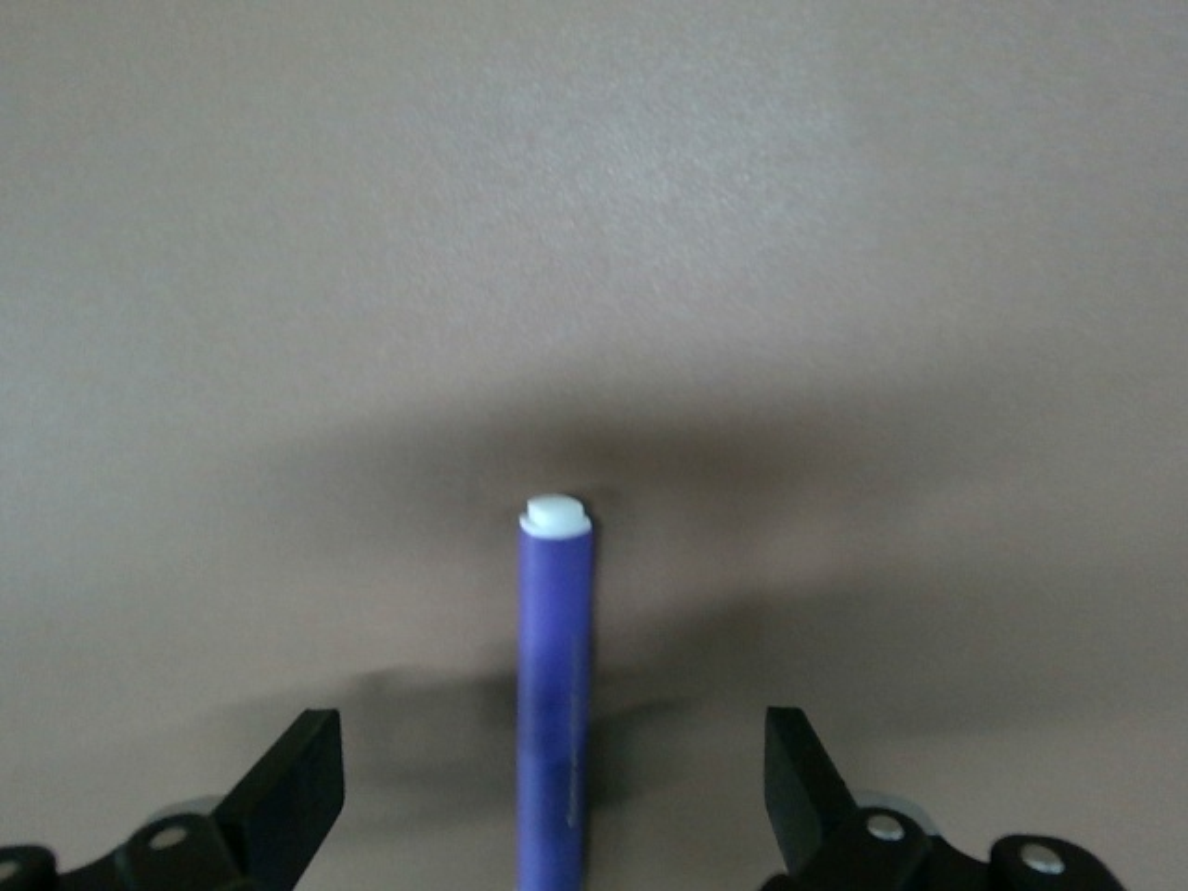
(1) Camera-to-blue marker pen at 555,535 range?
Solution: It's about 0.146 metres away.
